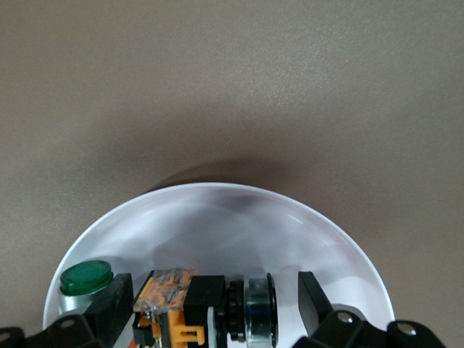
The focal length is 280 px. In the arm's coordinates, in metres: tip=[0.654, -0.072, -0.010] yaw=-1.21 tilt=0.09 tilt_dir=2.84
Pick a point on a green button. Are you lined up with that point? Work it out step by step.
Green button: at (88, 277)
Going straight down, the gripper lands at: (215, 277)
Gap right in the image ≈ -0.060 m
Gap up in the image ≈ 0.015 m
Image right, in the arm's axes = (cos(yaw), sin(yaw)) = (cos(-1.21), sin(-1.21)) = (0.353, -0.936)
Image up, in the arm's axes = (-sin(yaw), cos(yaw)) = (0.936, 0.353)
Move = gap right · image right + gap up · image up = -0.060 · (0.353, -0.936) + 0.015 · (0.936, 0.353) = (-0.007, 0.061) m
New position = tip + move = (0.654, -0.072) + (-0.007, 0.061) = (0.647, -0.011) m
Length of the move = √((-0.007)² + 0.061²) = 0.061 m
Lined up (within 0.02 m)? 0.061 ≥ 0.02, so no
